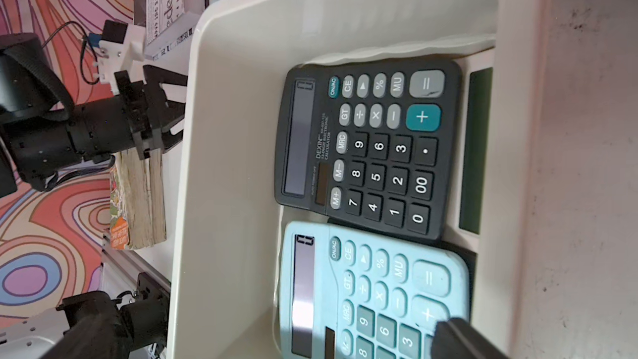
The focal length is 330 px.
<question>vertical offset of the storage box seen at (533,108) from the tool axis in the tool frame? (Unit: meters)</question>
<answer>0.050 metres up</answer>
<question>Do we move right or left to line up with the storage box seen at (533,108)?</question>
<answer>right</answer>
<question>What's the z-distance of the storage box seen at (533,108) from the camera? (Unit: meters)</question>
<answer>approximately 0.108 metres</answer>
